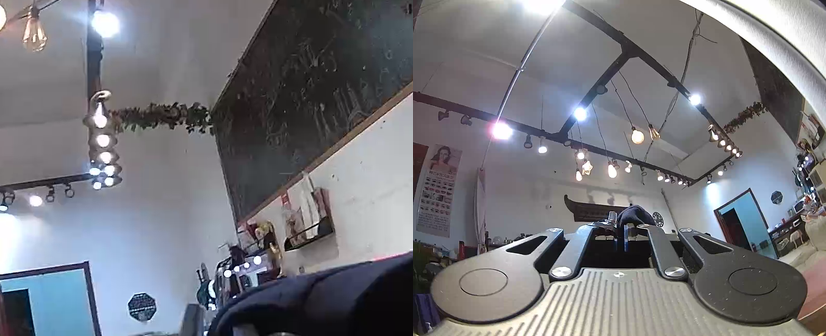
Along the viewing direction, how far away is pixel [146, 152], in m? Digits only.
5.44
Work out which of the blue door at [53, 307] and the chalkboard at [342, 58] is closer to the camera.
chalkboard
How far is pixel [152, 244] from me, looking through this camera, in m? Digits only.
5.15
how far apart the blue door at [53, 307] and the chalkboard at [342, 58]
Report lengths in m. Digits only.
4.00
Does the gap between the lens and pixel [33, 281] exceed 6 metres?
No.
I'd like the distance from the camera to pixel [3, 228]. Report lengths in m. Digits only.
4.97
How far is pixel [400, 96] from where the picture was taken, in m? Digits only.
2.29
